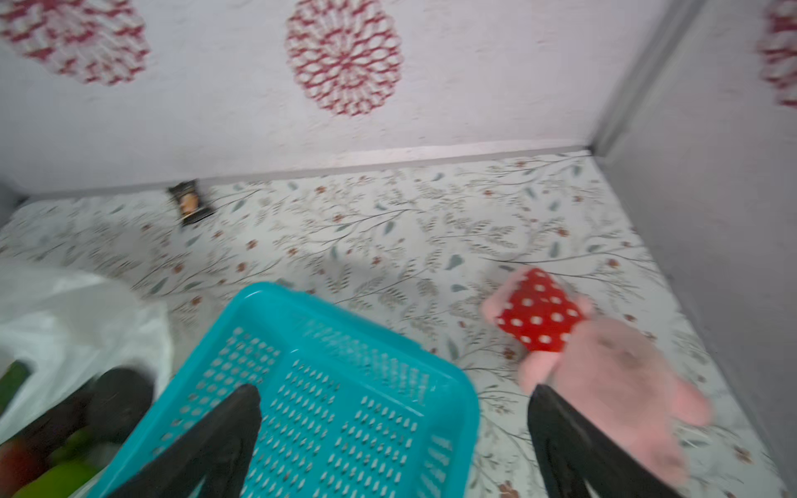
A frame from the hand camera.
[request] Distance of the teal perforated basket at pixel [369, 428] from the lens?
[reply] about 318 mm
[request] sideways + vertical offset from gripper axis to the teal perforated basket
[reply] left: 30 mm; down: 229 mm
